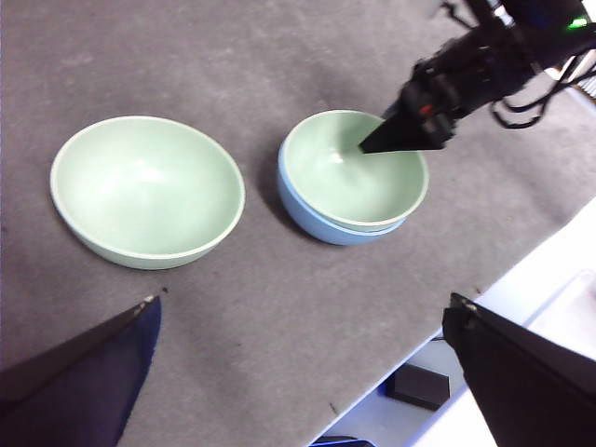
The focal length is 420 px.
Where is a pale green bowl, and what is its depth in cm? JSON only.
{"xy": [147, 190], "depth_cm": 37.7}
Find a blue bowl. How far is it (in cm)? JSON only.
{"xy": [321, 228], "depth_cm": 38.0}
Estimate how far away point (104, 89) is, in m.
0.432
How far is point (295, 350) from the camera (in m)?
0.348
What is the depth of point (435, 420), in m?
0.385
